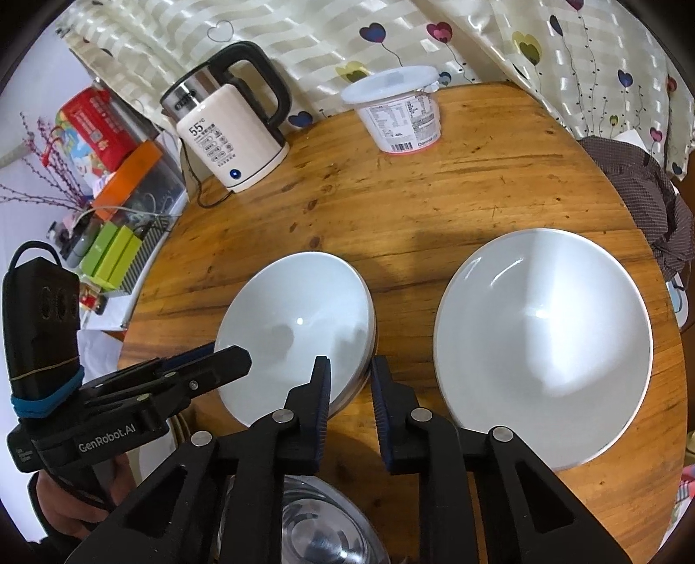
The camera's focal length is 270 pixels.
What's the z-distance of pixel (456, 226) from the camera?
roughly 207 millimeters
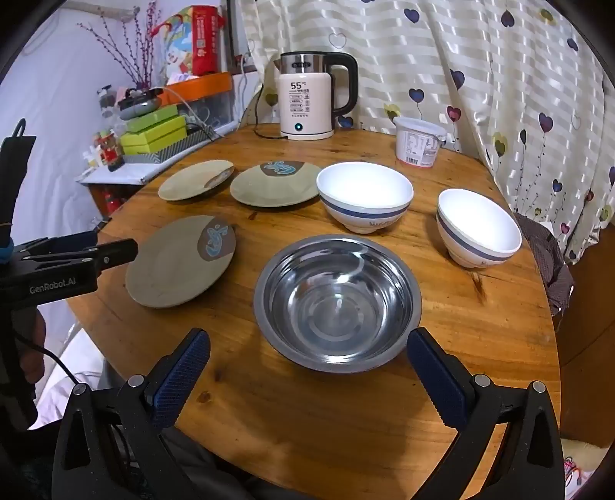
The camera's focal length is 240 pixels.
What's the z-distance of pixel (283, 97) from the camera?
roughly 481 millimeters
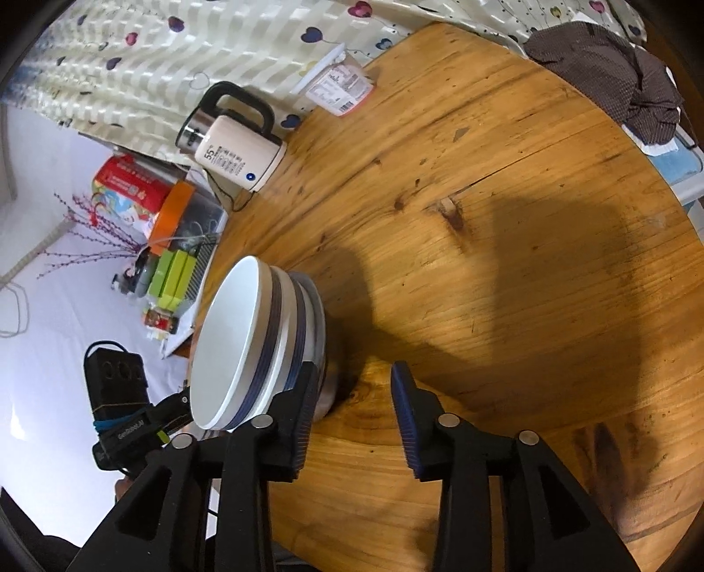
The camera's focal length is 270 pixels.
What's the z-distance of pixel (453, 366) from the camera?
roughly 124 millimeters
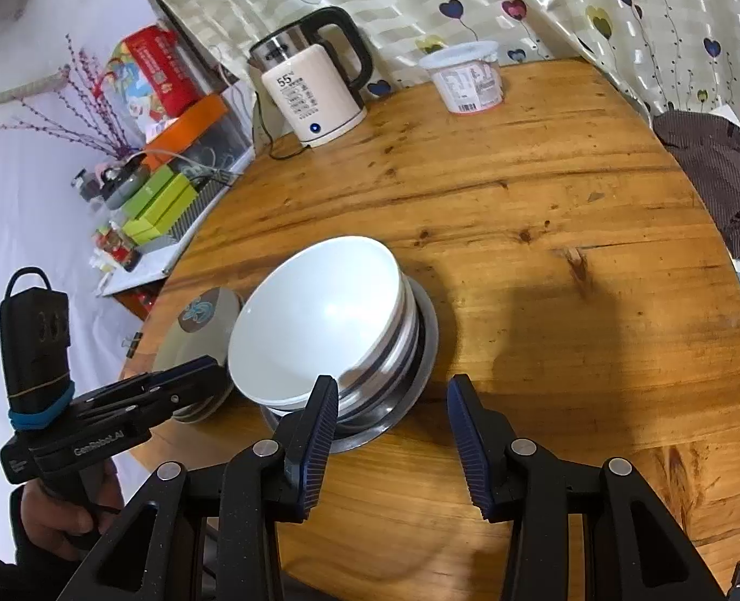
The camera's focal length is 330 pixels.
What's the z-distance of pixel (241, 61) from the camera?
roughly 567 millimeters
